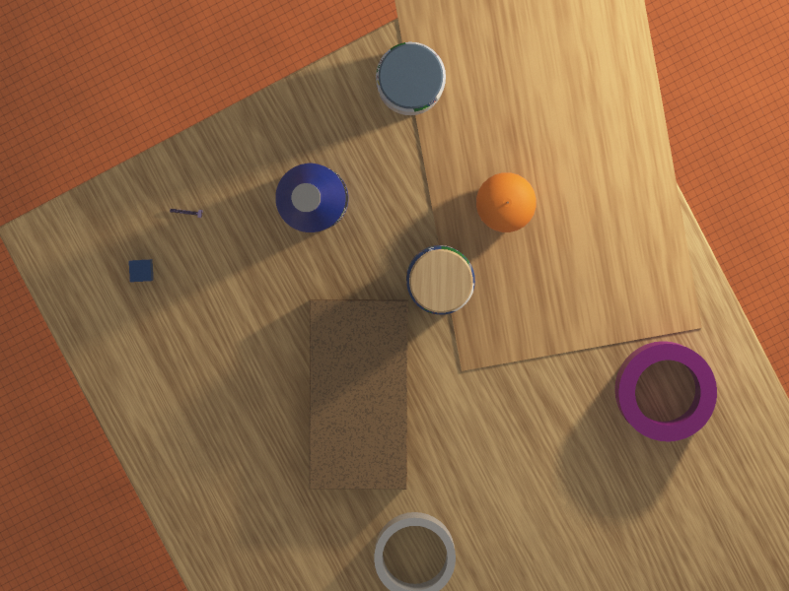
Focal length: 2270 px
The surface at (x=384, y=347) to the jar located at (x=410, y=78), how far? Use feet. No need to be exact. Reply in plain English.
approx 1 foot
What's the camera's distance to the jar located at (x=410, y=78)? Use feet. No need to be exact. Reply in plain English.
Estimated at 8 feet.
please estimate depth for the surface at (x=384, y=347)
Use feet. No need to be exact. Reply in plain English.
Looks like 9 feet.
